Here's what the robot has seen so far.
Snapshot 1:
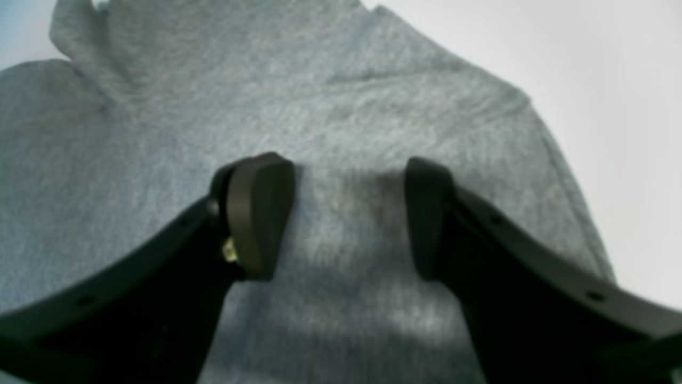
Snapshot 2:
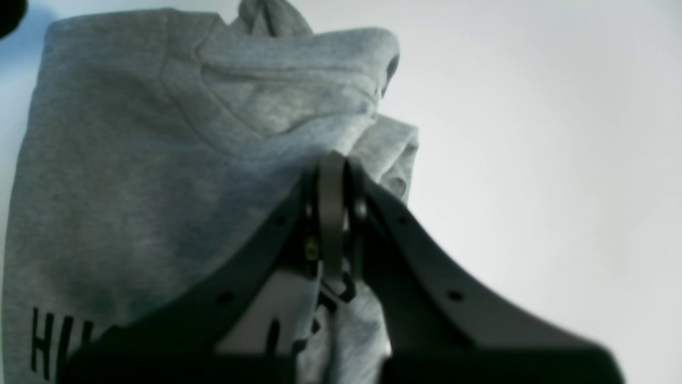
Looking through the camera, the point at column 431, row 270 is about 6 cm away.
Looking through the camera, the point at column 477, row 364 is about 4 cm away.
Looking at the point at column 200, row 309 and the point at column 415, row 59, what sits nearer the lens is the point at column 200, row 309.
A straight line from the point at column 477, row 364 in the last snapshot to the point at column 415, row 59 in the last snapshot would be 23 cm long.
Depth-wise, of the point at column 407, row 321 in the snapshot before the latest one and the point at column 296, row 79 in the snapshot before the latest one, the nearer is the point at column 407, row 321 in the snapshot before the latest one.
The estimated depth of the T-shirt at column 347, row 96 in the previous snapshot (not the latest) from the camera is 14 cm.
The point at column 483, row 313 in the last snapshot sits 5 cm from the camera.
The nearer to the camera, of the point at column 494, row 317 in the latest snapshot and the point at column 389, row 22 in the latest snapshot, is the point at column 494, row 317 in the latest snapshot.
